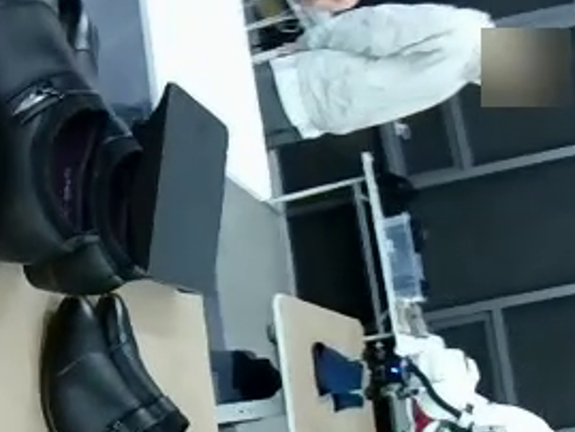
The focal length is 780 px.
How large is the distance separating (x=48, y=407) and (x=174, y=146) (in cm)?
35.8

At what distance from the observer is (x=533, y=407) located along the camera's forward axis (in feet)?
15.85

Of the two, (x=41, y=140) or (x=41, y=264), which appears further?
(x=41, y=264)

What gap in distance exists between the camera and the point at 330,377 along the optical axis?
7.795 ft

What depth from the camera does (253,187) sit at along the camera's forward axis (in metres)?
1.68

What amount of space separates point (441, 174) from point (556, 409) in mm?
1777

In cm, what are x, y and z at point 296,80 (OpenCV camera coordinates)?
(3.6, -47.5, 269.8)

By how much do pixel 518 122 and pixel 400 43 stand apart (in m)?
2.83

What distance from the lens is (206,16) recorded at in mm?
1597

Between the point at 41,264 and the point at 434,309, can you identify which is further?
the point at 434,309

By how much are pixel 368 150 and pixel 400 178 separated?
0.37 metres

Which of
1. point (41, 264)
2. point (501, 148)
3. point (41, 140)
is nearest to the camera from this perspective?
point (41, 140)

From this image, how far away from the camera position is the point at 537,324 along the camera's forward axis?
4.91 metres

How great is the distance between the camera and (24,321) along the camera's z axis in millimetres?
718

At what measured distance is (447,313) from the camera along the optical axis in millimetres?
5190

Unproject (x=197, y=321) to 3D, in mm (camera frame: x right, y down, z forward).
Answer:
(-134, 159, 1154)

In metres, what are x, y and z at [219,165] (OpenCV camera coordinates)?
(-0.094, -0.070, 1.075)

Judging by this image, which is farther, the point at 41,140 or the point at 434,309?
the point at 434,309

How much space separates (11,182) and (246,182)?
1.11 meters

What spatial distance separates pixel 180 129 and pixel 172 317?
0.28 metres

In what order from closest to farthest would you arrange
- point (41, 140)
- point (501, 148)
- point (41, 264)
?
1. point (41, 140)
2. point (41, 264)
3. point (501, 148)

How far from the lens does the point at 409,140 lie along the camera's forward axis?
5506 mm

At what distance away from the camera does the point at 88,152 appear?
585 millimetres
